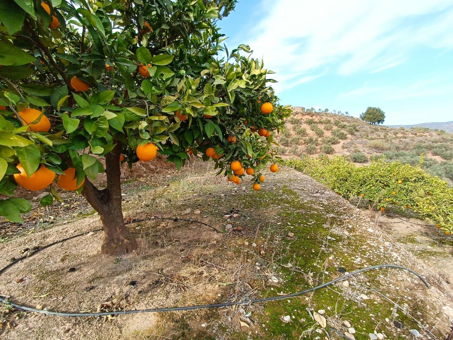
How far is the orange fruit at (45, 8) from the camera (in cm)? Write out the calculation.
Opposite edges: (41, 2), (50, 14)
True size ≈ 6.5 cm
Size in the image = sqrt((50 - 41)^2 + (14 - 2)^2) = 15 px
Focal length ≈ 210 px
Distance from the camera = focal length * true size / size in the image = 210 * 6.5 / 15 = 91.0 cm
